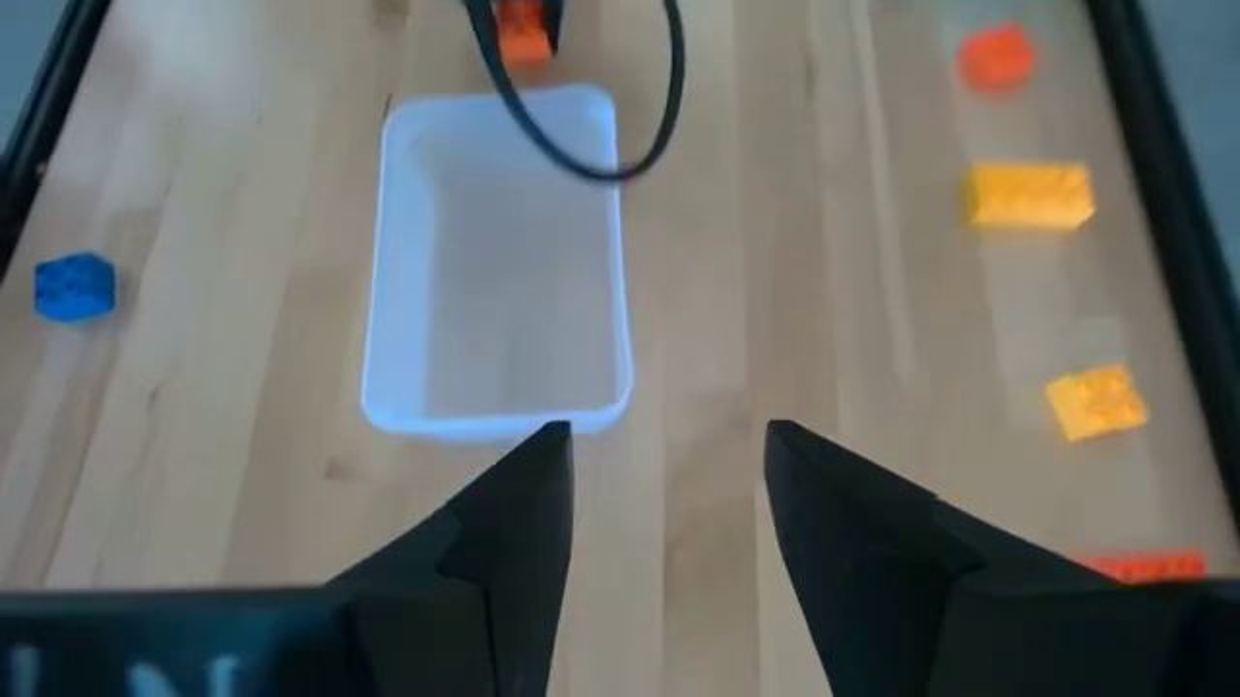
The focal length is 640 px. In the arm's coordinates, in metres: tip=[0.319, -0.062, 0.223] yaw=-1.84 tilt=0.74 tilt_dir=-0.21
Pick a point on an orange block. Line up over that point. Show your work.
Orange block: at (996, 51)
Spot straight below the gripper: (665, 554)
Offset right in the picture ≈ 0.220 m
Offset up in the picture ≈ 0.307 m
Picture right, in the arm's axes = (cos(yaw), sin(yaw)) = (cos(-1.84), sin(-1.84)) = (-0.266, -0.964)
Picture up, in the arm's axes = (-sin(yaw), cos(yaw)) = (0.964, -0.266)
Move = offset right × picture right + offset up × picture up = 0.220 × (-0.266, -0.964) + 0.307 × (0.964, -0.266) = (0.237, -0.294) m
New position = tip + move = (0.319, -0.062) + (0.237, -0.294) = (0.556, -0.356) m
Distance to move = √(0.237² + (-0.294)²) = 0.378 m
Lined up before the move (within 0.02 m)? 0.378 ≥ 0.02, so no
